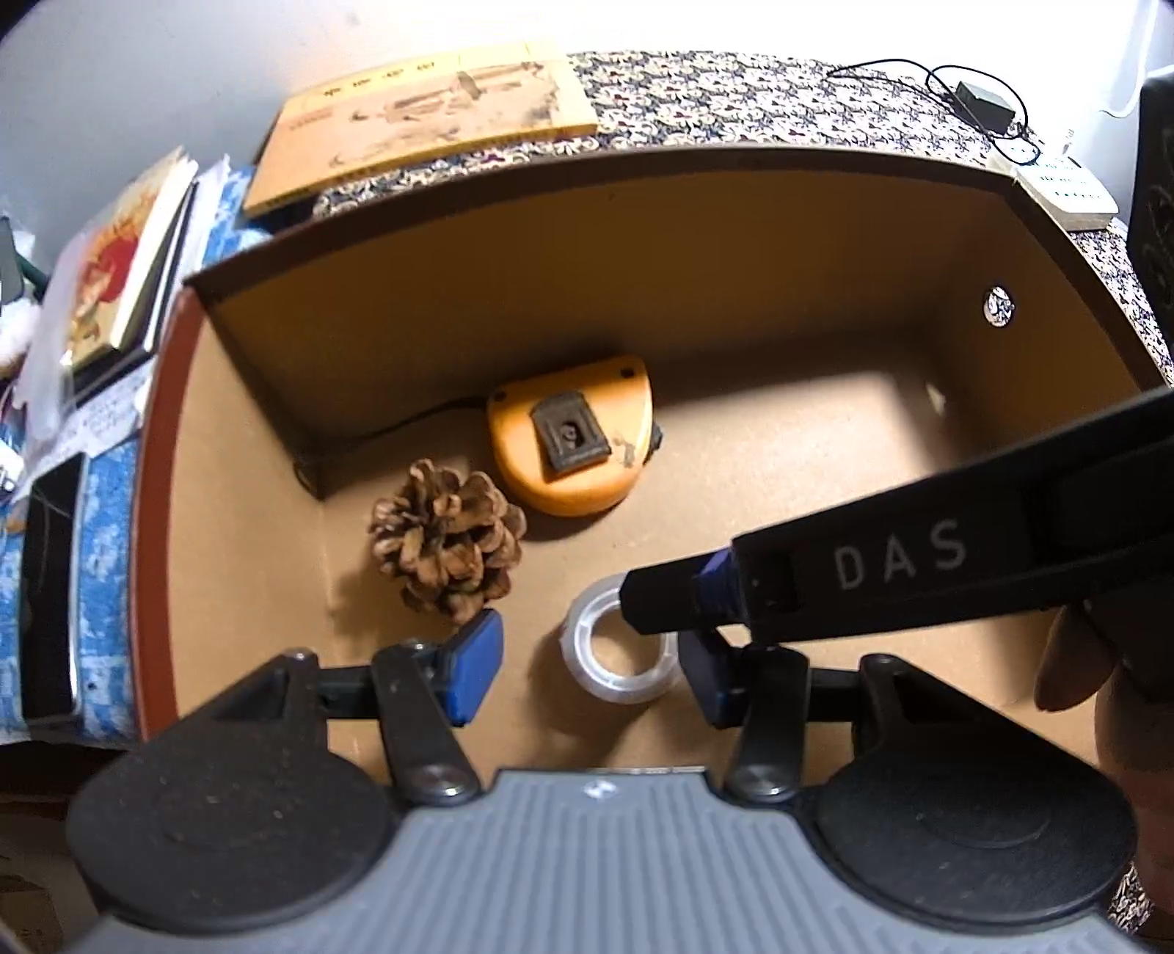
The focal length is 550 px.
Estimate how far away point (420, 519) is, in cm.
16.2
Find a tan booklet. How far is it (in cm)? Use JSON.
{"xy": [425, 124], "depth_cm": 30.1}
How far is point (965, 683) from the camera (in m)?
0.178
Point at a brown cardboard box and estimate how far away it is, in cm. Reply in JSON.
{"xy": [587, 279], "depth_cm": 17.4}
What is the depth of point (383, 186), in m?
0.289
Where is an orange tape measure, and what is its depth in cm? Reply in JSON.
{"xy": [573, 448], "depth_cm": 18.8}
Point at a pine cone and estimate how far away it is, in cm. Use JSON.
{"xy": [447, 547], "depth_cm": 16.5}
